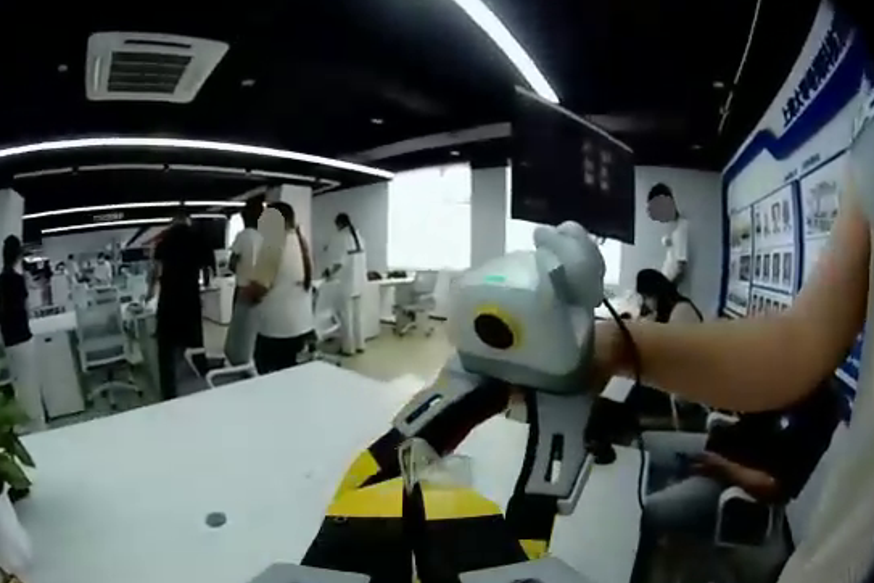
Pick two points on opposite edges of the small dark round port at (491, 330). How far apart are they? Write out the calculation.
Physical span ≈ 2.3 cm
Edge pixels: (473, 321), (514, 341)
Apparent span = sqrt((514 - 473)^2 + (341 - 321)^2) = 46 px
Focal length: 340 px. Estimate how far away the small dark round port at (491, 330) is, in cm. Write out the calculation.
Depth = focal length * physical span / apparent span = 340 * 2.3 / 46 = 17.0 cm
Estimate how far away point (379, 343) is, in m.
4.420
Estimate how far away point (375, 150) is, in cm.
482.4
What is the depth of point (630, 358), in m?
0.211
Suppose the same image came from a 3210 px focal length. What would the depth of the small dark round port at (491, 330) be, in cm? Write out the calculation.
Depth = focal length * physical span / apparent span = 3210 * 2.3 / 46 = 160.5 cm
